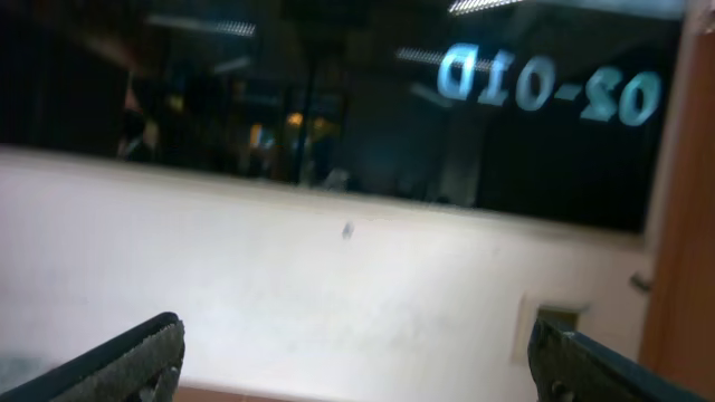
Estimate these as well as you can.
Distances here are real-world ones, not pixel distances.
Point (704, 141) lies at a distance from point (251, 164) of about 73.1 cm.
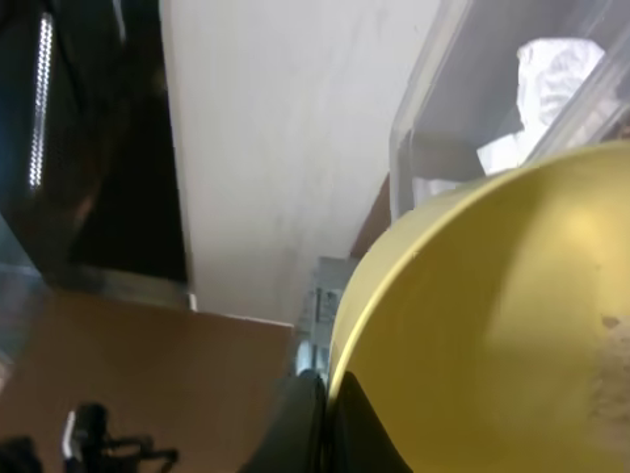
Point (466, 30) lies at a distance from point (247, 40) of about 37.6 cm.
